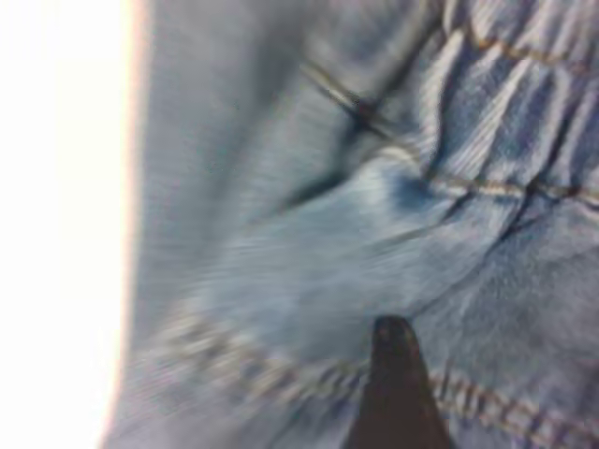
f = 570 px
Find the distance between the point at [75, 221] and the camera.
Along the camera's viewing axis, the point at [75, 221] is 18.3 cm out.
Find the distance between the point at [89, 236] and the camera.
Along the camera's viewing axis, the point at [89, 236] is 18.3 cm out.
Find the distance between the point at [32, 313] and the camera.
Along the camera's viewing axis, the point at [32, 313] is 19.0 cm out.
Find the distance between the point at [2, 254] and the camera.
Along the camera's viewing axis, the point at [2, 254] is 18.6 cm out.
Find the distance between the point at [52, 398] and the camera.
Along the camera's viewing axis, the point at [52, 398] is 19.5 cm out.
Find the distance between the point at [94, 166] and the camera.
Along the camera's viewing axis, the point at [94, 166] is 17.9 cm out.
